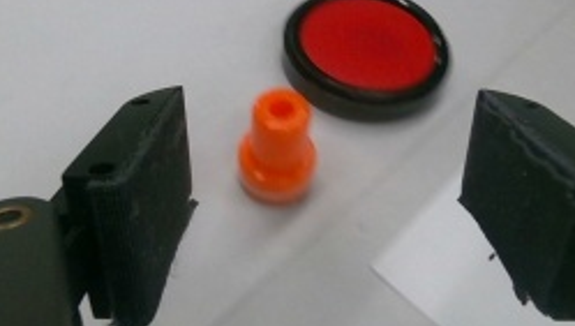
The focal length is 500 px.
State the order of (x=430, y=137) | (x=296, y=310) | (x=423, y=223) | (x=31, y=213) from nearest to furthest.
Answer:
(x=31, y=213)
(x=296, y=310)
(x=423, y=223)
(x=430, y=137)

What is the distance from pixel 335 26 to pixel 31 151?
125mm

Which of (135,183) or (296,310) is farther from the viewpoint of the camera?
(296,310)

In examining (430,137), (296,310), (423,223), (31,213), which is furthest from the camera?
(430,137)

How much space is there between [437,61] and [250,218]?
0.100 m

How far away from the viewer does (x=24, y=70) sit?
19.5 centimetres

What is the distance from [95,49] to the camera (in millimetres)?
205

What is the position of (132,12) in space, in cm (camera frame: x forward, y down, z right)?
(21.9, -6.5, -6.7)

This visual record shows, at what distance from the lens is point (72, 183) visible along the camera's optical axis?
0.077m

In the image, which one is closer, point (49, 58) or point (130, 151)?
point (130, 151)

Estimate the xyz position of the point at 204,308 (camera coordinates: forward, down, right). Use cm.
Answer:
(14.8, 4.3, -2.5)

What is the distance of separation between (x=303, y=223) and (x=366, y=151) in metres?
0.039

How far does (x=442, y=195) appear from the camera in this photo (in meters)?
0.179

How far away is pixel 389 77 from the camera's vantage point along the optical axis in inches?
7.65

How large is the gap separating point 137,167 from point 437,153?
0.136 m

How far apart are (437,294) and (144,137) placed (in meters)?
0.110

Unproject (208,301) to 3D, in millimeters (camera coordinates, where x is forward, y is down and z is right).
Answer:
(150, 42, -23)

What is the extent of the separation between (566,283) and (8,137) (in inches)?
6.89

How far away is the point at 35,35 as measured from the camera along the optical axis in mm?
206

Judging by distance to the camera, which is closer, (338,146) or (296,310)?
(296,310)

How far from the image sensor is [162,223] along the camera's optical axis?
0.306 ft

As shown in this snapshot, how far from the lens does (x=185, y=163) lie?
0.359 feet

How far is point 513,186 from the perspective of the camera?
0.310ft
